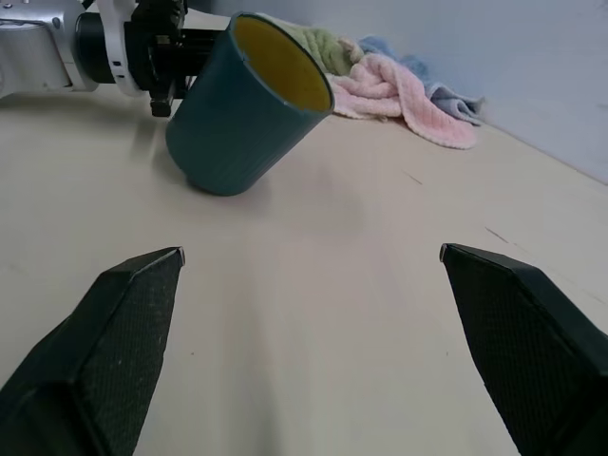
### Can you tell how far the spot at (353, 196) is from the camera, in centimetres?
Around 33.2 centimeters.

### What's the range from the camera to the spot at (237, 224), in centimetres?
Around 25.3 centimeters.

### Given the spot at (582, 291) and the spot at (29, 22), return the one closer to the camera.
The spot at (29, 22).

### At what distance from the camera does the spot at (306, 398) appear, in centimetres?
Around 17.2 centimeters.

### How far does the spot at (256, 254) lie from the point of view of this shot, in centimetres?
Around 23.6 centimeters.

### Distance of the spot at (52, 76) from the lens, in centimetres?
Around 26.3 centimeters.

